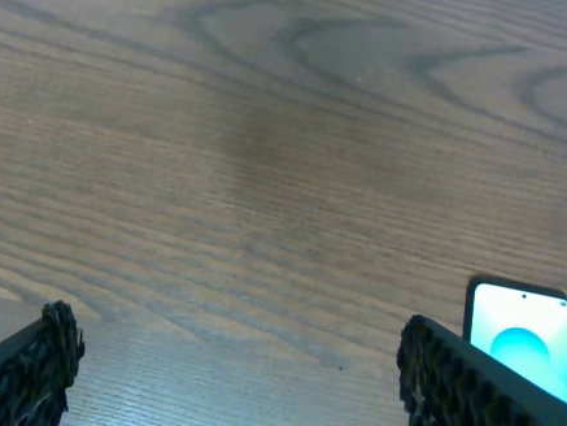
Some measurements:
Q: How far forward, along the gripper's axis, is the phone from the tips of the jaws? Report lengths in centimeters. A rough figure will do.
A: The fingertips would draw even with the phone after a forward move of 16 cm.
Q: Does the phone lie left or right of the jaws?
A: The phone lies to the gripper's right.
